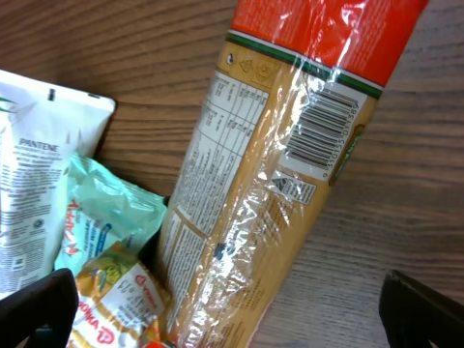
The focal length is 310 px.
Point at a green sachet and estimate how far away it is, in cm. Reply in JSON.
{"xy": [115, 212], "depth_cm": 21.2}
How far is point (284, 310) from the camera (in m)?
0.204
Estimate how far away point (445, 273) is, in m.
0.165
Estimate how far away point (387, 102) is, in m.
0.162
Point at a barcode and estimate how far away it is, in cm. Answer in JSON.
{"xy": [321, 130], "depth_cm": 14.4}
